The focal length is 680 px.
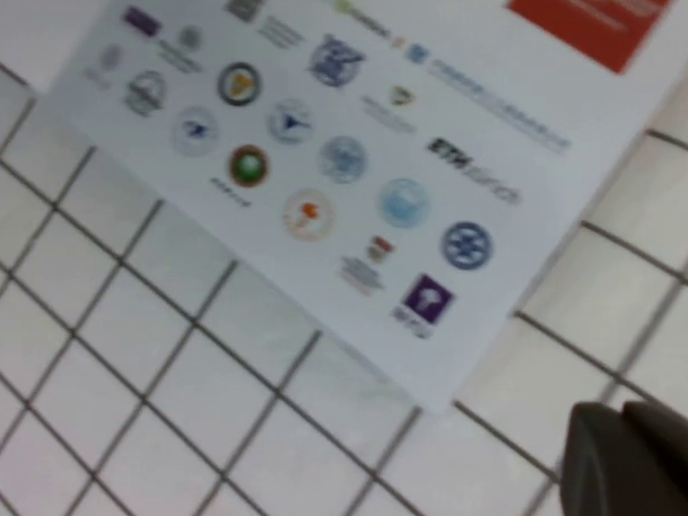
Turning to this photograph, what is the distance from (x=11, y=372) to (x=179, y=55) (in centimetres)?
16.8

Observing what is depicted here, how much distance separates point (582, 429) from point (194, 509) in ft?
0.73

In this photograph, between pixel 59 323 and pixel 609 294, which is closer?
pixel 609 294

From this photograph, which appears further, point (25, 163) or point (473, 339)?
point (25, 163)

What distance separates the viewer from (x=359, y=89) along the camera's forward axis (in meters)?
0.28

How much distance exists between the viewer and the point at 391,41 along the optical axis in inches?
11.21

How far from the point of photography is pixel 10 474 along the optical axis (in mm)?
320

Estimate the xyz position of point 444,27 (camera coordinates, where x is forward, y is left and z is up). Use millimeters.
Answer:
(281, -41, 93)

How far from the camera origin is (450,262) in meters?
0.26

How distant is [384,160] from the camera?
0.28m

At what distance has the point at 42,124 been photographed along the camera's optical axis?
347mm

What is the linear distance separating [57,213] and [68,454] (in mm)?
114

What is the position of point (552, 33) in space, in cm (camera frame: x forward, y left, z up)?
(26.9, -8.1, 8.7)

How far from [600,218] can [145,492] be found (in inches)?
8.65

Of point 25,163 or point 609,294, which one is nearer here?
point 609,294

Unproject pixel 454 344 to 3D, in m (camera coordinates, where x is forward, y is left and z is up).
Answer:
(0.265, -0.043, -0.034)

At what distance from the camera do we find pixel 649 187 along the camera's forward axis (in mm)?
261

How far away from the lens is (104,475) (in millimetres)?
304

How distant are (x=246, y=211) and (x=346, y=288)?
5.5 cm

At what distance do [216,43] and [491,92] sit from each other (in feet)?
0.41

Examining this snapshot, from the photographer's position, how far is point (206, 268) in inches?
12.19
